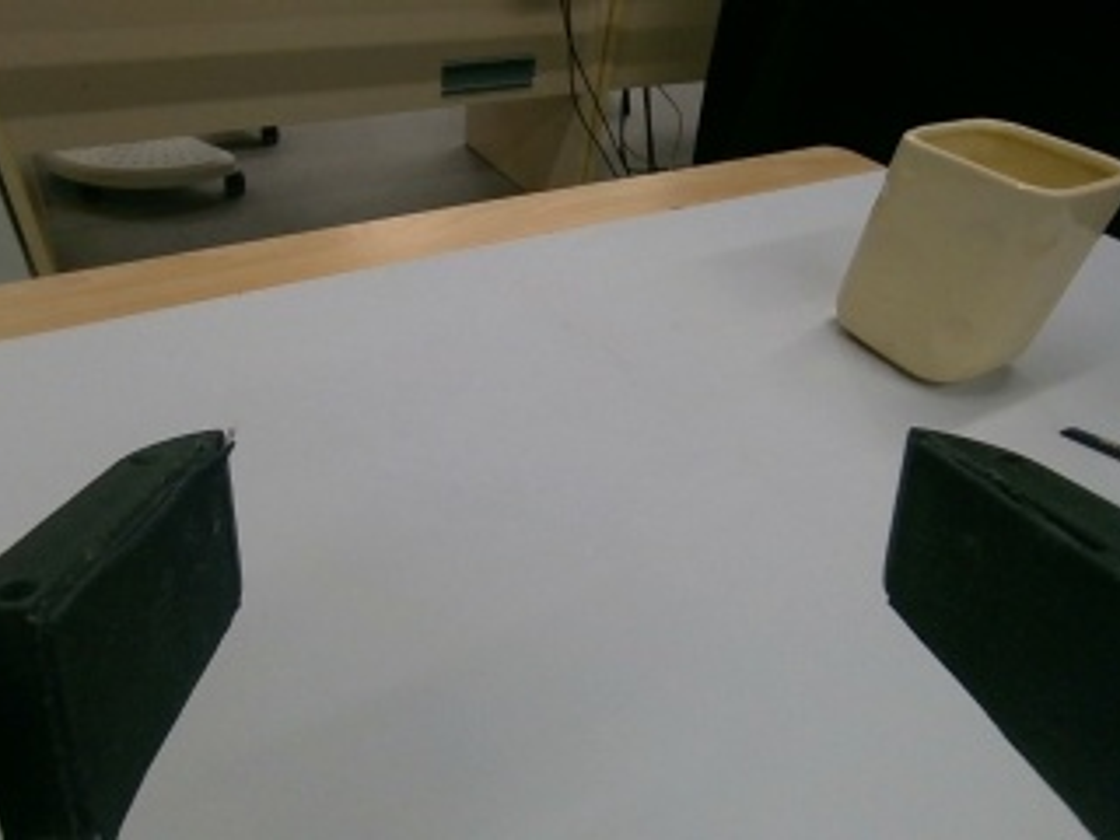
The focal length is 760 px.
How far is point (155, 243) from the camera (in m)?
1.597
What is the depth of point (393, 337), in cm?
39.1
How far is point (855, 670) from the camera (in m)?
0.259
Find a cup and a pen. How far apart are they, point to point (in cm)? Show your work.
Cup: pixel (999, 197), depth: about 32.9 cm
Pen: pixel (1107, 446), depth: about 36.1 cm
Offset across the image: about 13.2 cm
Depth offset = 36.1 - 32.9 = 3.2 cm
Distance = sqrt(offset across the image^2 + depth offset^2) = sqrt(13.2^2 + 3.2^2) = 13.6 cm
